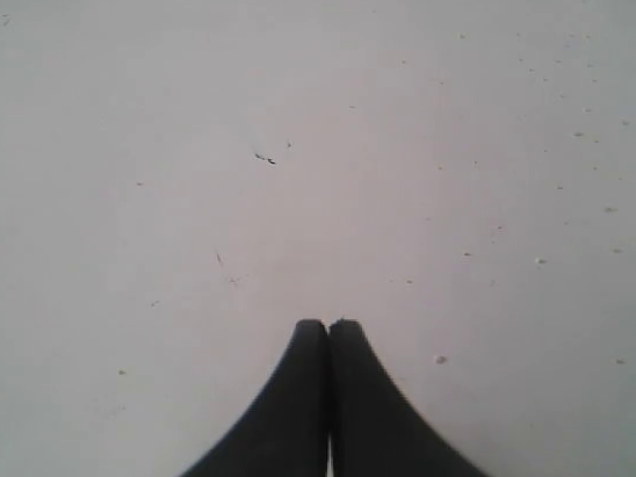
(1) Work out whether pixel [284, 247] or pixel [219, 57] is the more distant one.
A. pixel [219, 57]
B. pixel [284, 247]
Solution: A
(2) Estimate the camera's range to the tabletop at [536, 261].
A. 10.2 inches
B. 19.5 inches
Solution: A
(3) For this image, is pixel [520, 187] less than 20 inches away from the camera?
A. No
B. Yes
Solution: B
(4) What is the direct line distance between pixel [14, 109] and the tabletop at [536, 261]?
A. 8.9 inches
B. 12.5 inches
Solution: B
